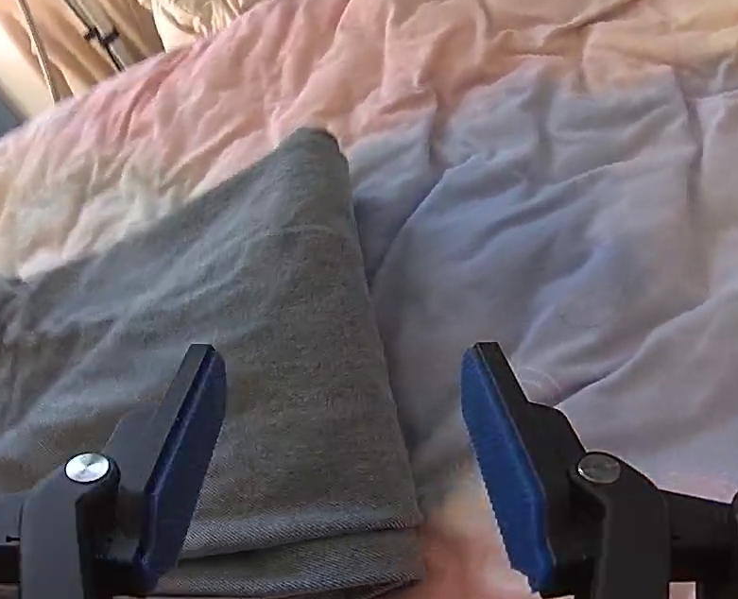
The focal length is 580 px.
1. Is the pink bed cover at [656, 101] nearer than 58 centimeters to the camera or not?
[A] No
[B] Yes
B
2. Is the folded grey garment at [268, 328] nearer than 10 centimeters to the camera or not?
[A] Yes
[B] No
B
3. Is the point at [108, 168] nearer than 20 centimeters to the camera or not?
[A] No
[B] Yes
A
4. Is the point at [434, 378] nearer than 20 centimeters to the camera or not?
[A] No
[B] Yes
A
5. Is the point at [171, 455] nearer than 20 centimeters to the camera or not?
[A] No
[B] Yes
B
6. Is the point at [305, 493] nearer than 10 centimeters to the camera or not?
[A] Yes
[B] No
B
